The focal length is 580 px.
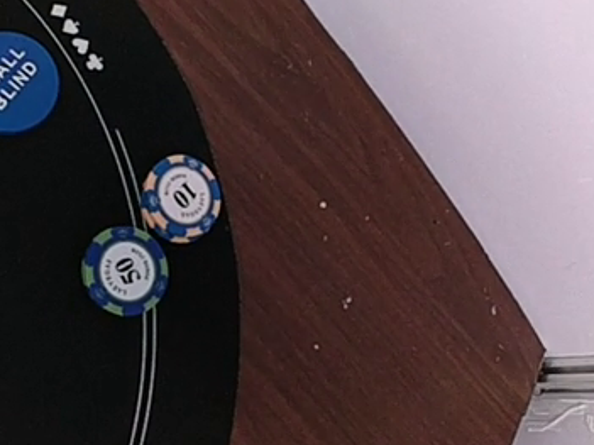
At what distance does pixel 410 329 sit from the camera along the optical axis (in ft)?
1.21

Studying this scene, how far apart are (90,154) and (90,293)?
2.50 inches

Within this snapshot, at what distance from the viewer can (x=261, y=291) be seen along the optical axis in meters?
0.30

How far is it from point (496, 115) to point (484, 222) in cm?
9.7

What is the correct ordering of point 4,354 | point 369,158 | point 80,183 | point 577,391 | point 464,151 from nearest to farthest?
1. point 4,354
2. point 80,183
3. point 369,158
4. point 464,151
5. point 577,391

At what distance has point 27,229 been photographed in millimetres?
226

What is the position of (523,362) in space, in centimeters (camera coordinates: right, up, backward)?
(19.3, -11.8, -45.3)

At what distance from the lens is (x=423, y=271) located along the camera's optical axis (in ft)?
1.27

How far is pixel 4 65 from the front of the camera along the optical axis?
0.23 m

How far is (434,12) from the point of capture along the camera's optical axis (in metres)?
0.34

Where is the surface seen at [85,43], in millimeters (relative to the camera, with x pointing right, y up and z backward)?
(-102, 87, -256)

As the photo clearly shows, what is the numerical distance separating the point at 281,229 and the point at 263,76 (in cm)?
9.0

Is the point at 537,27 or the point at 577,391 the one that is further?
the point at 577,391

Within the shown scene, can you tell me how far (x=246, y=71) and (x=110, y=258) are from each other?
138 mm

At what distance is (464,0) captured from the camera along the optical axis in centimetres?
31.9

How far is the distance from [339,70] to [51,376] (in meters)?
0.26

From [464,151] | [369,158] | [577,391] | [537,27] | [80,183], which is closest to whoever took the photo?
[80,183]

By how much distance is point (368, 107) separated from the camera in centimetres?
38.1

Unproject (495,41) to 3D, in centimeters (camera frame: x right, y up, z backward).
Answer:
(12.2, 11.1, -32.9)

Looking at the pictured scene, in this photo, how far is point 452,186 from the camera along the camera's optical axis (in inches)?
16.56

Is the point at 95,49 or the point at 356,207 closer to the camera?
the point at 95,49

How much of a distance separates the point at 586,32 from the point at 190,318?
271 millimetres

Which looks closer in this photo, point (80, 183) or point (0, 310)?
point (0, 310)
